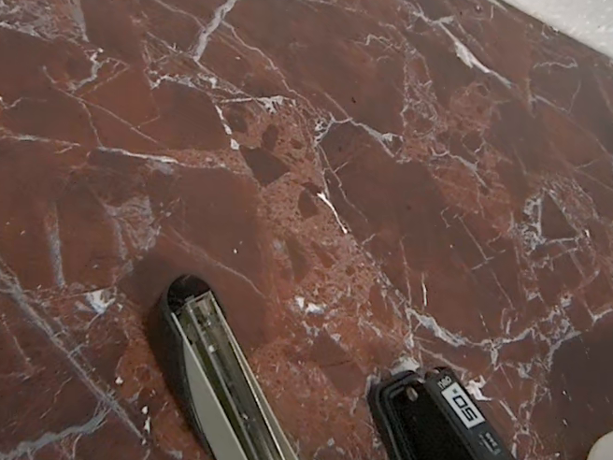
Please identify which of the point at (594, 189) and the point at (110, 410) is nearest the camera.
the point at (110, 410)
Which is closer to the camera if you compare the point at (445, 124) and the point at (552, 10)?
the point at (445, 124)
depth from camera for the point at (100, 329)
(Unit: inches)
10.5 inches
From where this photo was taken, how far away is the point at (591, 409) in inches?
17.4 inches
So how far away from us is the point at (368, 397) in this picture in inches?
13.3 inches
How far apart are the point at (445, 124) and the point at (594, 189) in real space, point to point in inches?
6.8 inches
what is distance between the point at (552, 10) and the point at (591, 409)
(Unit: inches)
17.4 inches
